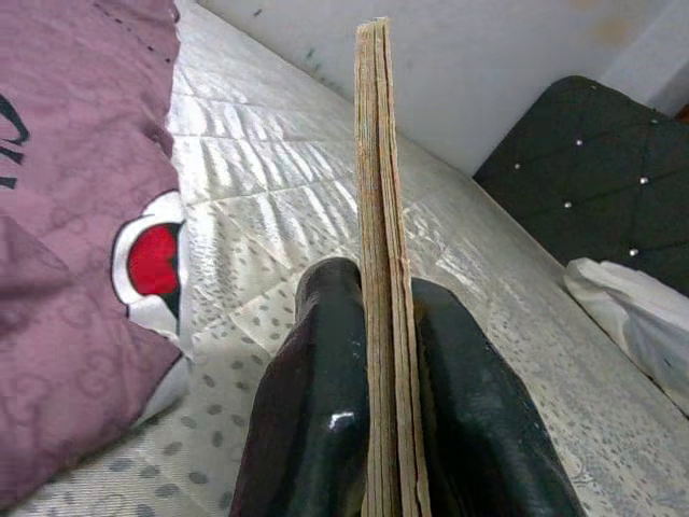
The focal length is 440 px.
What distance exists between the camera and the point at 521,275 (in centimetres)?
91.0

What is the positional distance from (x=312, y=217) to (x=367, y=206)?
392mm

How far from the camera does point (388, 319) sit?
72 millimetres

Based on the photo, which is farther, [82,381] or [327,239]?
[327,239]

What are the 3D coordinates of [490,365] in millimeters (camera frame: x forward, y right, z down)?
(62, 20, 15)

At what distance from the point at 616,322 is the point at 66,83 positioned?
1.11m

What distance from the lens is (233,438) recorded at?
8.11 inches

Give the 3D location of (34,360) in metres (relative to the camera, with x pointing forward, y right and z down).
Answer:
(0.146, -0.105, 0.034)

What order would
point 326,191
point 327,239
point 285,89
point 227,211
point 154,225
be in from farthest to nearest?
point 285,89, point 326,191, point 327,239, point 227,211, point 154,225

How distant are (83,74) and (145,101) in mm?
49

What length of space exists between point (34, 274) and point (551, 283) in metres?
1.09

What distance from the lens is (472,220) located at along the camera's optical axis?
1067 millimetres

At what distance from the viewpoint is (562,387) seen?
531mm

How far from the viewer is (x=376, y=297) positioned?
7.5 cm

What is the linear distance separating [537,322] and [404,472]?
0.70 m

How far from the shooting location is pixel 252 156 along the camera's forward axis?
0.51 m

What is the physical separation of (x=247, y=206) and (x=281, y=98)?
494 millimetres

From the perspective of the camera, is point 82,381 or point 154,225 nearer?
point 82,381

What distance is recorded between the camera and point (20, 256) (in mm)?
160

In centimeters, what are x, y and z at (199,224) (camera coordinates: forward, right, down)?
(33.8, -11.5, -2.6)

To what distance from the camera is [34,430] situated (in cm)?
13.5

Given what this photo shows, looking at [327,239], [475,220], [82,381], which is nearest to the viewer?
[82,381]

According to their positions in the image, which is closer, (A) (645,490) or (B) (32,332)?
(B) (32,332)
